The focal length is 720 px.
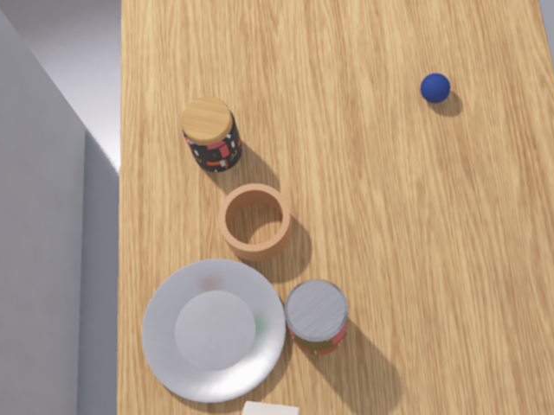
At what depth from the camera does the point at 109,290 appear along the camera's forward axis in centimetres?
169.2

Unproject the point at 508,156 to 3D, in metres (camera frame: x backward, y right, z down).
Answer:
(-0.998, 0.322, -0.072)

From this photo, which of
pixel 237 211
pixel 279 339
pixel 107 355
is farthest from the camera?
pixel 107 355

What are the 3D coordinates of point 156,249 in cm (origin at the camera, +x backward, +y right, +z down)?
(-99.2, -16.4, 5.7)

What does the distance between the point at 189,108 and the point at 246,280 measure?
0.237 meters

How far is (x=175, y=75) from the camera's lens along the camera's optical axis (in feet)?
3.557

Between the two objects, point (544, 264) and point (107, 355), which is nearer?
point (544, 264)

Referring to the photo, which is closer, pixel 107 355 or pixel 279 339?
pixel 279 339

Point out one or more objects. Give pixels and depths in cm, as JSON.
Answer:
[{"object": "ball", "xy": [435, 87], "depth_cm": 99.8}, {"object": "jar", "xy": [211, 134], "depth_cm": 93.0}, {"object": "can", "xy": [317, 316], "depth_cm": 83.1}, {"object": "plate", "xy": [213, 330], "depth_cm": 94.3}]

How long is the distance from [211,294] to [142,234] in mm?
132

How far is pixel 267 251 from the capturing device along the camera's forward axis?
0.941 meters

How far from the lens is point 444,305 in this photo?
0.933 meters

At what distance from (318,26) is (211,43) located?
16.3 centimetres

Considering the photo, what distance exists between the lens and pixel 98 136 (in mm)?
1834

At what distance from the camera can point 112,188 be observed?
1781mm

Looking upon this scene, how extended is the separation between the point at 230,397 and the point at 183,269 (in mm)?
178

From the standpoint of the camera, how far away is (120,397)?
3.042 ft

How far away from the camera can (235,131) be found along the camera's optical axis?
964mm
